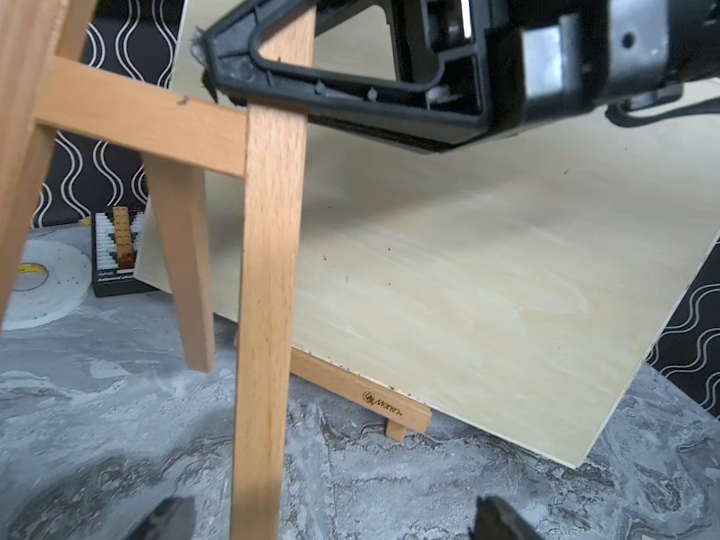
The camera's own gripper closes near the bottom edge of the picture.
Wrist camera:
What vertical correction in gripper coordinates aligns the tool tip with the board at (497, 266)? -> Down 3.8 cm.
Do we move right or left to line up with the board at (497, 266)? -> Right.
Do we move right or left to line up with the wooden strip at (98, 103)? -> Left.
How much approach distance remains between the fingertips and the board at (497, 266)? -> About 24.0 cm.
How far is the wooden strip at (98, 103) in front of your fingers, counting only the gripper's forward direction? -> About 7.9 cm.
